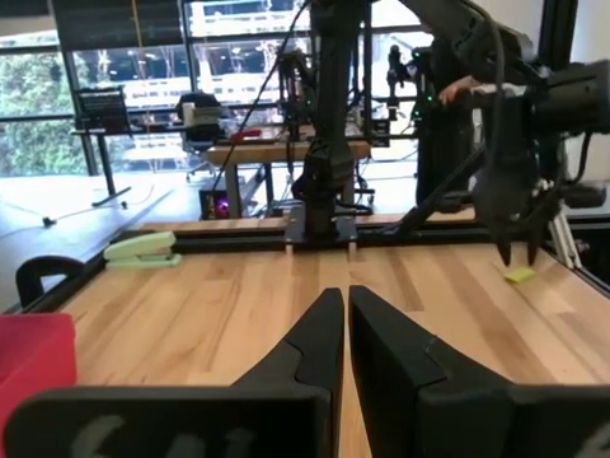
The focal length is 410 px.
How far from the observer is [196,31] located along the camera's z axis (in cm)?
396.1

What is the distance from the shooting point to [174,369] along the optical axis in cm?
42.2

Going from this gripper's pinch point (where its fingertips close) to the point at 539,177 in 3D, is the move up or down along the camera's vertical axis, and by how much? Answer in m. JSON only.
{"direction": "up", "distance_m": 0.076}

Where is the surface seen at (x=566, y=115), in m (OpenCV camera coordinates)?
(0.269, -0.117, 0.422)

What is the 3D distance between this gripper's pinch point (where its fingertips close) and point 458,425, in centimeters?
6.4

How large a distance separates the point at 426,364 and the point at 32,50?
522.1 cm

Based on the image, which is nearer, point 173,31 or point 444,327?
point 444,327

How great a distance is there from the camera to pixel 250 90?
13.511 feet

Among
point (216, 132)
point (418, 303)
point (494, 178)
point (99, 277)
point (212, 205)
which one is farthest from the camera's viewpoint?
point (216, 132)

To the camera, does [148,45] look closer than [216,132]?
No

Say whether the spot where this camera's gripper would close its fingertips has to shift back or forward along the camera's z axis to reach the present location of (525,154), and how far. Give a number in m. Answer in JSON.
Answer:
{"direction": "forward", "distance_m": 0.337}

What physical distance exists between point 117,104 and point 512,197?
397.0cm

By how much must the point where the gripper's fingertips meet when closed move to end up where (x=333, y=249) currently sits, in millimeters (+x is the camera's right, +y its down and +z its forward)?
(39, 16, 594)

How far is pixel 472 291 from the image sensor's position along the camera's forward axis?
0.545m

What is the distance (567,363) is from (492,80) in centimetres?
30.3

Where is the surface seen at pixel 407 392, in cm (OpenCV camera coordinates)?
(1.5, 2.4, 6.1)

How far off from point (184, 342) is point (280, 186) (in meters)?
2.976

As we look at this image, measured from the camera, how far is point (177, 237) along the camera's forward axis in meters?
0.750

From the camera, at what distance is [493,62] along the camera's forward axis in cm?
44.6

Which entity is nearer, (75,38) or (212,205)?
(212,205)

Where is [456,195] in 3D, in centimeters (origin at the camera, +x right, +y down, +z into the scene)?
(20.0, -4.4, 54.2)

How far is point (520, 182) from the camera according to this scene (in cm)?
43.6

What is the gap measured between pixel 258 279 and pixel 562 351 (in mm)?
388

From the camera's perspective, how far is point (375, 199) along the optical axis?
131.97 inches

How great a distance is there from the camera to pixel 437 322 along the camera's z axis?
0.479m

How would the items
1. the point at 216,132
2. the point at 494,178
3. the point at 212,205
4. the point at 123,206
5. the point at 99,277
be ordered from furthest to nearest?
the point at 123,206 → the point at 216,132 → the point at 212,205 → the point at 99,277 → the point at 494,178

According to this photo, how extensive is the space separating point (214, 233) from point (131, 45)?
4086 mm
